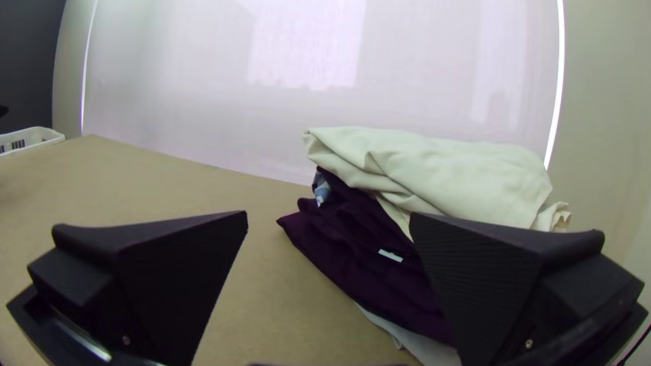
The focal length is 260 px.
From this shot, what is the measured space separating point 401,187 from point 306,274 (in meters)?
0.154

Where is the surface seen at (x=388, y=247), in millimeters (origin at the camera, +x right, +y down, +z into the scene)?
(60, 64, 245)

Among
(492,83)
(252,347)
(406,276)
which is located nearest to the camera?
(252,347)

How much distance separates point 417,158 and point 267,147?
20.56 inches

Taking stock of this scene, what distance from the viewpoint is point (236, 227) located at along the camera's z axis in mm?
96

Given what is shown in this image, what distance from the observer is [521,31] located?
1.584 ft

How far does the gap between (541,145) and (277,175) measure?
2.593 ft

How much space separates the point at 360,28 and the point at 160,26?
664mm

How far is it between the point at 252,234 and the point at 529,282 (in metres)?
0.359

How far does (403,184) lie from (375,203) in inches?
2.05

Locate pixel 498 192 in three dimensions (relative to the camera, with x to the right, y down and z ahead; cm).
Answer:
(14.1, 1.2, 18.1)

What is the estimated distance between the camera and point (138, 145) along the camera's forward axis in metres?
0.775

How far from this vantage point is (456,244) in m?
0.072

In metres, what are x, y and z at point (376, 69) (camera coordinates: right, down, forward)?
(0.127, -0.279, 0.594)

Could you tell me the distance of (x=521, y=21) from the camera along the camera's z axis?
0.472m

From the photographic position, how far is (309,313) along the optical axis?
24.1 cm

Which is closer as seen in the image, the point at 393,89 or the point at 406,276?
the point at 406,276

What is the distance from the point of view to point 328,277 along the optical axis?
297mm

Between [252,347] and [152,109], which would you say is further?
[152,109]

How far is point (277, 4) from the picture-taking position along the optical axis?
57.2 cm

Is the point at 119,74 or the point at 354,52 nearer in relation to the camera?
the point at 354,52

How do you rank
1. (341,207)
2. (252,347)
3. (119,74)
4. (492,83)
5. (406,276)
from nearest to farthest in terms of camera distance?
(252,347), (406,276), (341,207), (492,83), (119,74)

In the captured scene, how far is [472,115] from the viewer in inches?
23.14
